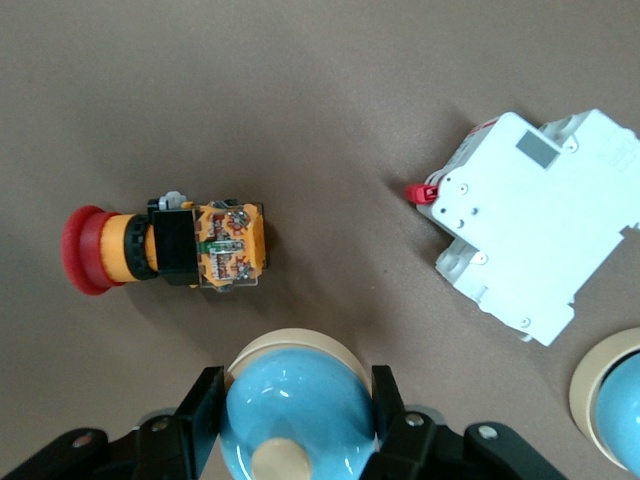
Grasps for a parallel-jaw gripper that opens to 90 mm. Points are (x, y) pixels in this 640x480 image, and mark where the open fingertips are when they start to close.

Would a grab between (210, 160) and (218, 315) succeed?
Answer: Yes

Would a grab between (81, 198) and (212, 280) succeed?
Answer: No

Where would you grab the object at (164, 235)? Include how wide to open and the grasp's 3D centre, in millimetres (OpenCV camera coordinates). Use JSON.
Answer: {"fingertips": [[176, 166], [189, 300]], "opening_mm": 61, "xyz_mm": [-62, -3, 173]}

